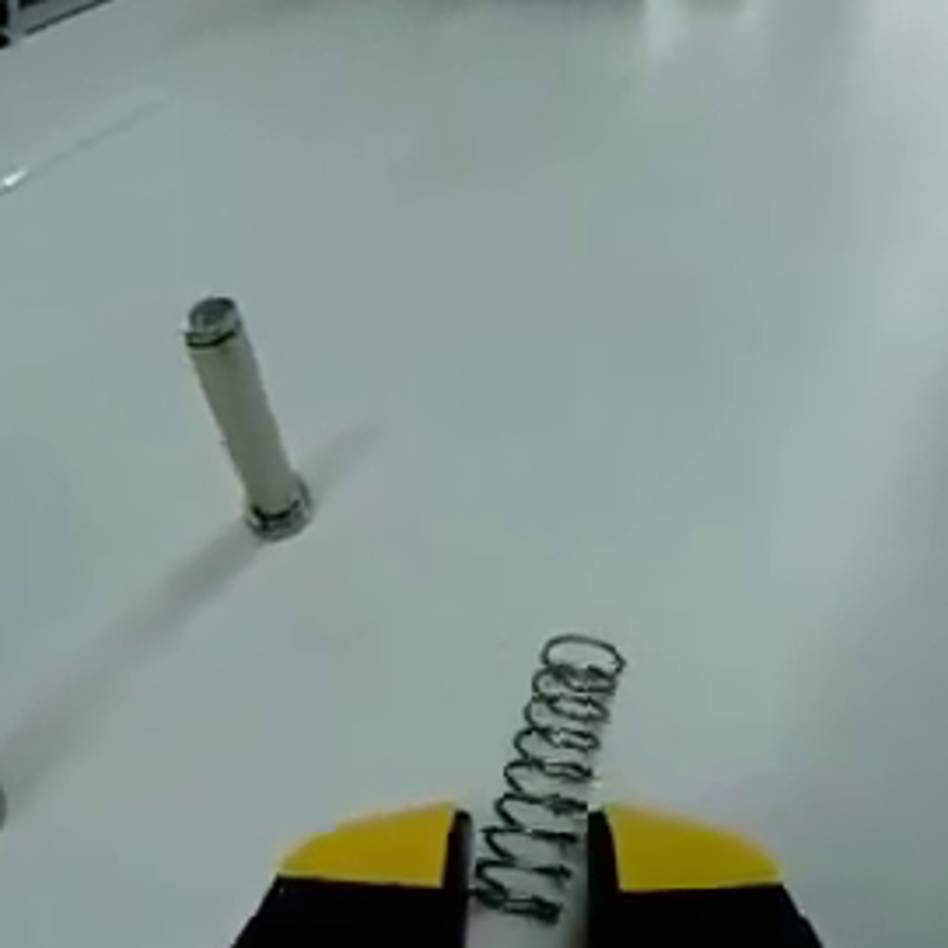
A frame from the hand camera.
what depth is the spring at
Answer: Judging by eye, the spring is 129 millimeters from the camera.
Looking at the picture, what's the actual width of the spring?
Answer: The physical width of the spring comes out to 17 millimeters.
